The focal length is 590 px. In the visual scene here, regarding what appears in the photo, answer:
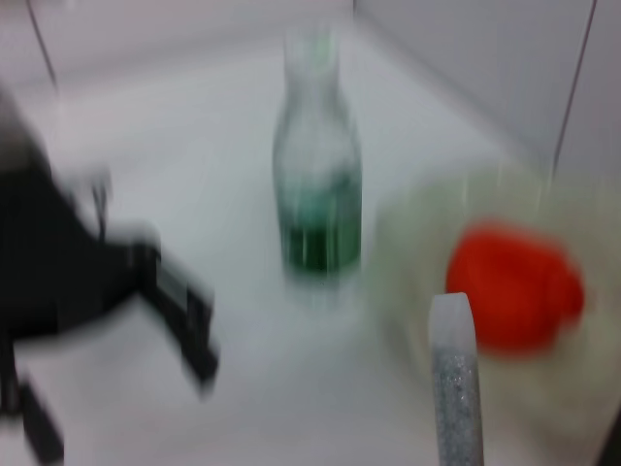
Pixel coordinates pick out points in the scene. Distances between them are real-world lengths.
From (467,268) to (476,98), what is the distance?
0.30 m

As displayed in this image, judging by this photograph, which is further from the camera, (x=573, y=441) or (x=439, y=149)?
(x=439, y=149)

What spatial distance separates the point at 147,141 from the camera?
623 millimetres

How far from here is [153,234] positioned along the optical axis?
20.11 inches

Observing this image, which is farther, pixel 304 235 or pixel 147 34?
pixel 147 34

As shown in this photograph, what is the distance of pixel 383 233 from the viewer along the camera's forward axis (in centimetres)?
41.7

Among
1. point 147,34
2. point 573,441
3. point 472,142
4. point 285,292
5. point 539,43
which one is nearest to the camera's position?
point 573,441

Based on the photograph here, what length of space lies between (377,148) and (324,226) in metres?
0.23

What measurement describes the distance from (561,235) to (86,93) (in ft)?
1.82

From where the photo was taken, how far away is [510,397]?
0.36 metres

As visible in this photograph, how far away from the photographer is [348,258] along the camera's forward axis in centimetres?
41.3

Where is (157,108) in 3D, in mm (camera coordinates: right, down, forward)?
(-182, -144, 675)

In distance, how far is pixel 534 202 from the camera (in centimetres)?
45.6

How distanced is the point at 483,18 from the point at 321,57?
317 mm

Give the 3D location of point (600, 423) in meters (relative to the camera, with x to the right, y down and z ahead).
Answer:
(0.153, 0.103, 0.322)

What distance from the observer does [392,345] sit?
1.345ft

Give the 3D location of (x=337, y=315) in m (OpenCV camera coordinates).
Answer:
(0.015, 0.059, 0.432)

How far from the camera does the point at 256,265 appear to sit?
47.7cm

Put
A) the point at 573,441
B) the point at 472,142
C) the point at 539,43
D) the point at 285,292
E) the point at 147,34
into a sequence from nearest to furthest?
the point at 573,441 < the point at 285,292 < the point at 539,43 < the point at 472,142 < the point at 147,34

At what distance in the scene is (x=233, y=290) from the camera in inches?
17.97

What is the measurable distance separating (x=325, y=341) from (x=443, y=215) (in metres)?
0.13

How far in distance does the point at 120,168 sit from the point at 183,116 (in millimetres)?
107

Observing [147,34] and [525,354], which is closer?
[525,354]
